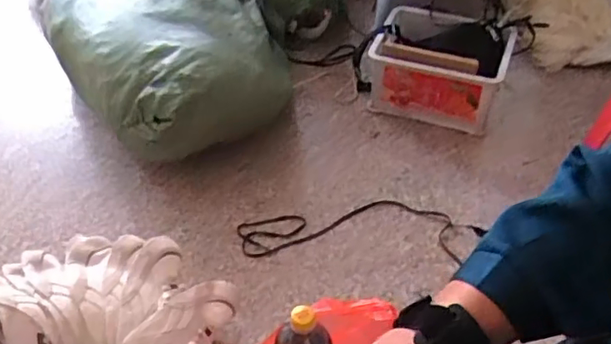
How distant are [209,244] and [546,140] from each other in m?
0.776

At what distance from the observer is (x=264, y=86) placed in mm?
1221

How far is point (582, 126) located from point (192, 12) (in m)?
0.898

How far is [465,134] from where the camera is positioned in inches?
51.96

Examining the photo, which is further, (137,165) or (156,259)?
(137,165)

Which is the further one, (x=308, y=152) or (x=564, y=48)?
(x=564, y=48)

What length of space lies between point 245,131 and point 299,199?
0.617 ft

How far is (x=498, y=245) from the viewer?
0.354 meters

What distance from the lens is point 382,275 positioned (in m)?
1.052

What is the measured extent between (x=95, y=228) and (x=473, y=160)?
79.6 cm

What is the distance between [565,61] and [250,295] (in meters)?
1.018

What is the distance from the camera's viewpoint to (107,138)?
126.7 centimetres

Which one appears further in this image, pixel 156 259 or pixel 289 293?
pixel 289 293

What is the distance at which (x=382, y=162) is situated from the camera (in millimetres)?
1261

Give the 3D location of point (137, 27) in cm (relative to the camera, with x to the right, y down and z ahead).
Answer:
(-33.6, -28.6, 117.5)

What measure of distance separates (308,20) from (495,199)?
0.674m

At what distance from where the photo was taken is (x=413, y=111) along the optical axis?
4.430ft

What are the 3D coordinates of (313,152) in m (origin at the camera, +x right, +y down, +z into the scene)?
(0.016, -0.042, 1.291)

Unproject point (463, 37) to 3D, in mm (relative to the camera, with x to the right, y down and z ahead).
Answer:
(359, -303, 1359)

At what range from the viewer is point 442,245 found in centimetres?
110.6

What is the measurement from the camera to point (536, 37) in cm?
148.7

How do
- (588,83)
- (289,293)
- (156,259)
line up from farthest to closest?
(588,83) → (289,293) → (156,259)

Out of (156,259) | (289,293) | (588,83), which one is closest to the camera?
(156,259)
